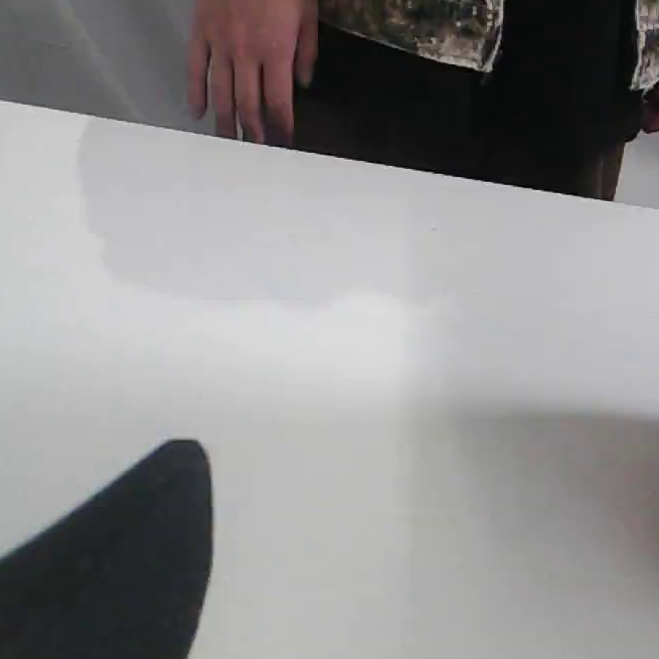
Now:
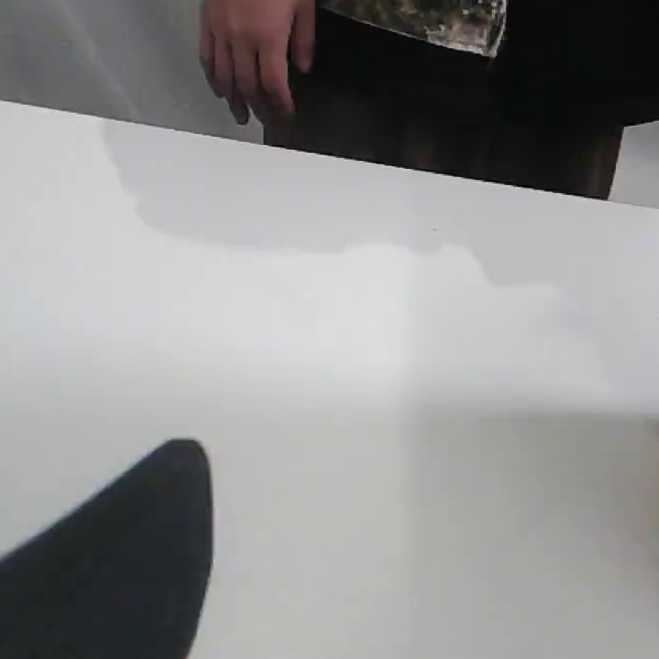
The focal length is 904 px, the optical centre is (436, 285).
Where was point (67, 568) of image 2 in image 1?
on the gripper
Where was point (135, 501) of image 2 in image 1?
on the gripper
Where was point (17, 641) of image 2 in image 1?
on the gripper
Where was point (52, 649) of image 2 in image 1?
on the gripper
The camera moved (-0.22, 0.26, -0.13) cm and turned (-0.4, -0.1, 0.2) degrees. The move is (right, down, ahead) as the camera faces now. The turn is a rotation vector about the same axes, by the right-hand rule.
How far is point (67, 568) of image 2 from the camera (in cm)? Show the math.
In image 1: it moves with the camera, so can't triangulate
Estimated depth ≈ 8.2 cm
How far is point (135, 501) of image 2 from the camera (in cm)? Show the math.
In image 1: it moves with the camera, so can't triangulate
Estimated depth ≈ 9.7 cm
